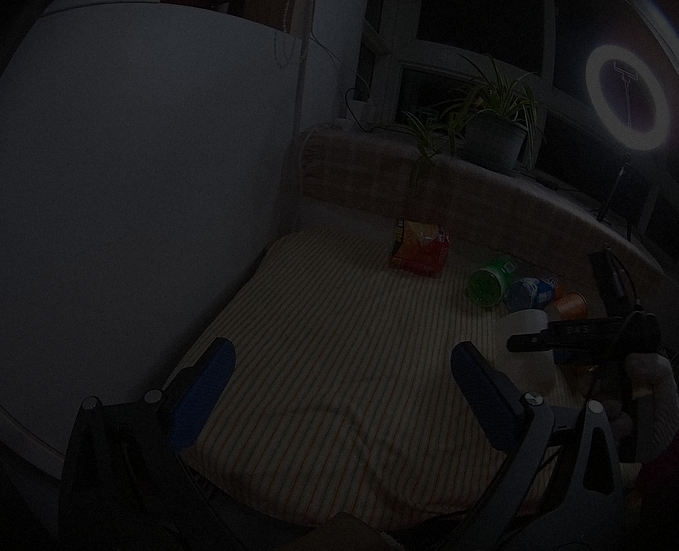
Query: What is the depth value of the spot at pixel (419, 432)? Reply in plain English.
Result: It's roughly 21.8 centimeters from the lens.
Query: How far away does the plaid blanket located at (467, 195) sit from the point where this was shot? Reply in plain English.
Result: I'd estimate 40.9 centimeters.
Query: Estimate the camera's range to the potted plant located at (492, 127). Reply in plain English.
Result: Somewhere near 40.5 centimeters.
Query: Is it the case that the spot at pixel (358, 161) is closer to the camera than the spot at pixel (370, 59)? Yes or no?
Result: yes
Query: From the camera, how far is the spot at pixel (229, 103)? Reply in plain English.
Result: 28.5 centimeters.
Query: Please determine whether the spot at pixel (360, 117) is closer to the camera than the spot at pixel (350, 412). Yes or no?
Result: no
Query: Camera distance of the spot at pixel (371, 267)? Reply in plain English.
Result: Maybe 45.1 centimeters.
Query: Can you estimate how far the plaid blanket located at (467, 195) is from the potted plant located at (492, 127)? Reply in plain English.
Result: Roughly 17.7 centimeters in a straight line.
